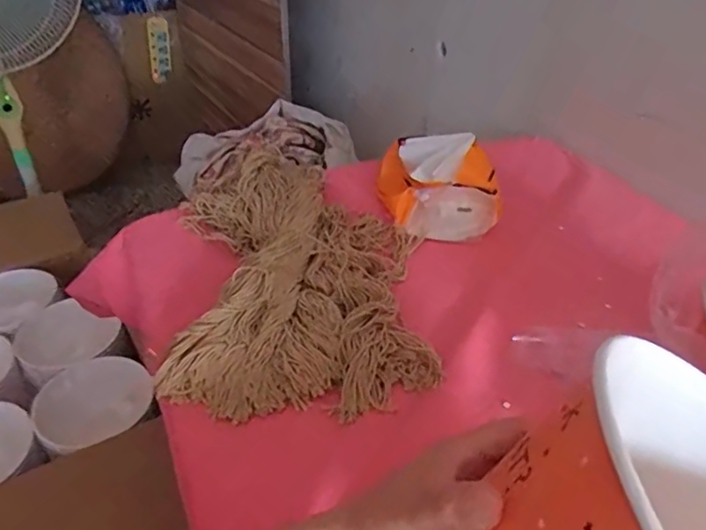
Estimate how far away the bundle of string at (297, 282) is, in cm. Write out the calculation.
Edges: (156, 371), (441, 369)
Real span ≈ 27.2 cm
Span in the image = √((441 - 156)² + (371 - 369)²) = 285 px
Focal length ≈ 570 px
Distance = focal length · real span / span in the image = 570 · 27.2 / 285 = 54.4 cm
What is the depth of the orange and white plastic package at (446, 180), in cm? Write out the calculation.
Edges: (377, 186), (498, 187)
Real span ≈ 13.6 cm
Span in the image = √((498 - 377)² + (187 - 186)²) = 121 px
Distance = focal length · real span / span in the image = 570 · 13.6 / 121 = 64.1 cm
